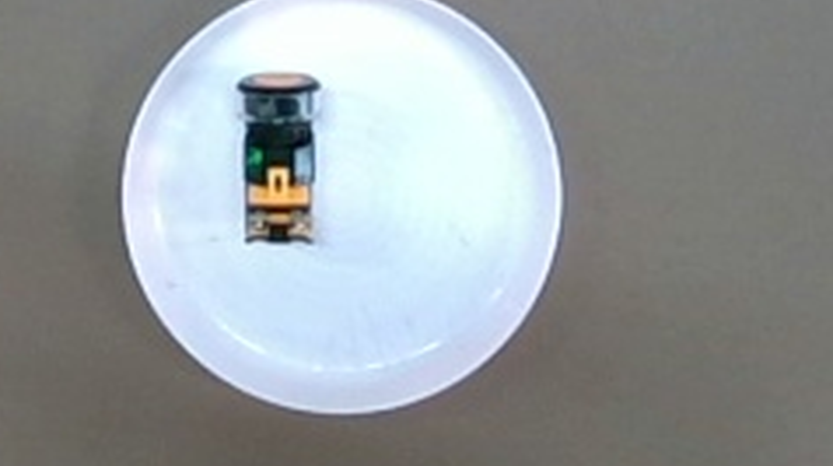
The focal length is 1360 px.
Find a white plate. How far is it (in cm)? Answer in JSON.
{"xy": [425, 268], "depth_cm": 58.6}
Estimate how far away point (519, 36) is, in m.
0.576
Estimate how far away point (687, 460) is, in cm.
59.1
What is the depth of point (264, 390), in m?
0.588
